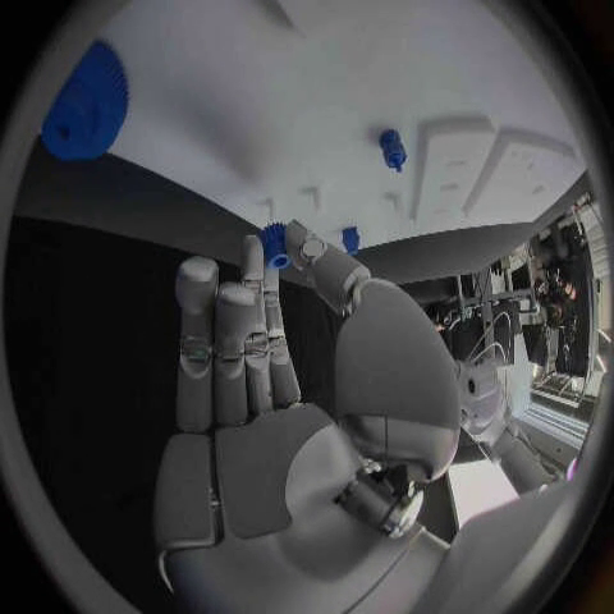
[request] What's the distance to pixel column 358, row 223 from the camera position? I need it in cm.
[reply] The depth is 18.6 centimetres.
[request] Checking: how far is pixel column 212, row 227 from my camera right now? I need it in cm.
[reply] The camera is 17.8 centimetres from pixel column 212, row 227.
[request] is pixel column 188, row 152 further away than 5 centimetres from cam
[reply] yes
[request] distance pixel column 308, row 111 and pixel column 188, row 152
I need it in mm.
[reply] Around 77 millimetres.
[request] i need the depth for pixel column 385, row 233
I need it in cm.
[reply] 21.0 centimetres.
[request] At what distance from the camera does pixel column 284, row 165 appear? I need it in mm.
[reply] Looks like 107 millimetres.
